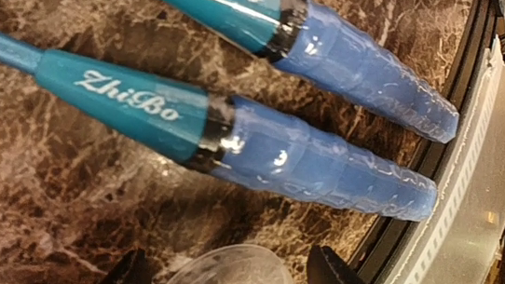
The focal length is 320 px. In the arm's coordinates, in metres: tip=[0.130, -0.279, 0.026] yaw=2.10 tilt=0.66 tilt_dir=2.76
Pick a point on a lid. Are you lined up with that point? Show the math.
Lid: at (241, 280)
Where the gripper would land, going straight down: (205, 244)
Gap right in the picture ≈ 0.016 m
Gap up in the picture ≈ -0.022 m
Picture right, in the arm's axes = (cos(yaw), sin(yaw)) = (cos(2.10), sin(2.10)) = (-0.505, 0.863)
Picture up, in the arm's axes = (-sin(yaw), cos(yaw)) = (-0.863, -0.505)
Move = gap right × picture right + gap up × picture up = 0.016 × (-0.505, 0.863) + (-0.022) × (-0.863, -0.505) = (0.011, 0.025) m
Target = tip + move = (0.130, -0.279) + (0.011, 0.025) = (0.141, -0.254) m
Distance to move = √(0.011² + 0.025²) = 0.027 m
Lined up (within 0.02 m)? 0.027 ≥ 0.02, so no
